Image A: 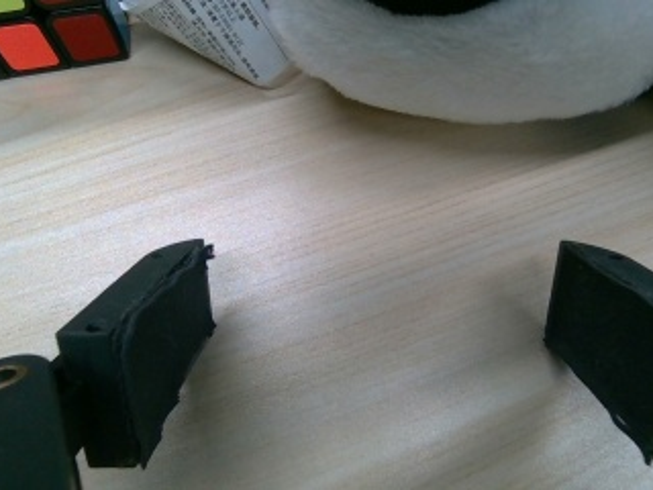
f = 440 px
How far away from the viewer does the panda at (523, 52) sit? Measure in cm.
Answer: It's roughly 7.7 centimeters from the lens.
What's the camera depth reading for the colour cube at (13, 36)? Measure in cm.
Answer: Looks like 13.7 centimeters.
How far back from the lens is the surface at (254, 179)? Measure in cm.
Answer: Roughly 12.6 centimeters.
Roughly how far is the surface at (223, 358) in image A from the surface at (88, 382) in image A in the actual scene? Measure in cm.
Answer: Close to 4.7 centimeters.
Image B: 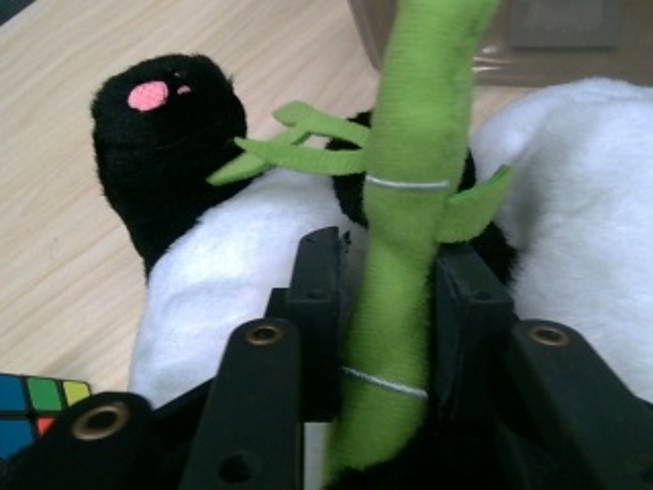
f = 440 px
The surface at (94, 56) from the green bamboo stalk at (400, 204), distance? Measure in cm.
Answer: 31.0 centimeters or so.
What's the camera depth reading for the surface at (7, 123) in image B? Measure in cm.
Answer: The camera is 30.7 centimeters from the surface at (7, 123) in image B.
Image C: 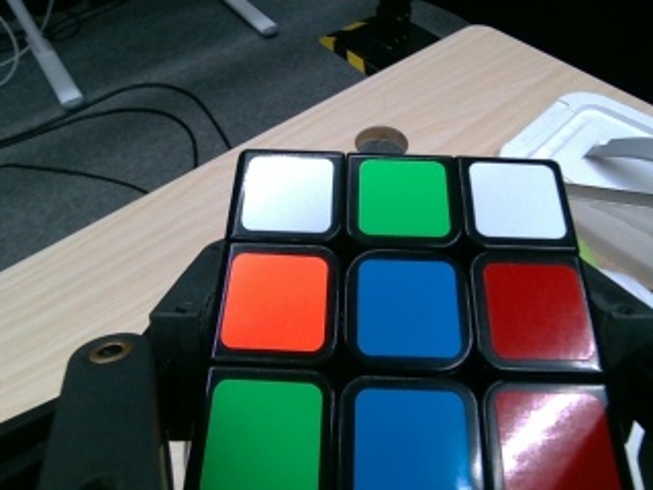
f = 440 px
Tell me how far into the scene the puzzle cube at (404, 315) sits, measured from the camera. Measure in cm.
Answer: Looks like 7.4 centimeters.
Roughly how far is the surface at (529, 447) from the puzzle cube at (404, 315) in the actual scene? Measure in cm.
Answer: It's about 2.6 centimeters.
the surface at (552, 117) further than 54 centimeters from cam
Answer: no
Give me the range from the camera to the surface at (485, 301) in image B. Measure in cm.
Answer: That's 7.1 centimeters.
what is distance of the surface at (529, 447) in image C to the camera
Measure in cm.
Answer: About 6.3 centimeters.
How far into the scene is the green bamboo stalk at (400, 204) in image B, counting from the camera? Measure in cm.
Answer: It's 8.2 centimeters away.
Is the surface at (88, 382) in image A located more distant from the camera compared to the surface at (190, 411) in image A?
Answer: no
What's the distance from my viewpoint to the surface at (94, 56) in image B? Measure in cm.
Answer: 30.9 centimeters.
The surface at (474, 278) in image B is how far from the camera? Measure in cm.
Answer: 7.7 centimeters from the camera.
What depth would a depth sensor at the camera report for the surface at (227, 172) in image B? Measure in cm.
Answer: About 12.1 centimeters from the camera.
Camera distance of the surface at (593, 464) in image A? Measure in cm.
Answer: It's 9.1 centimeters away.
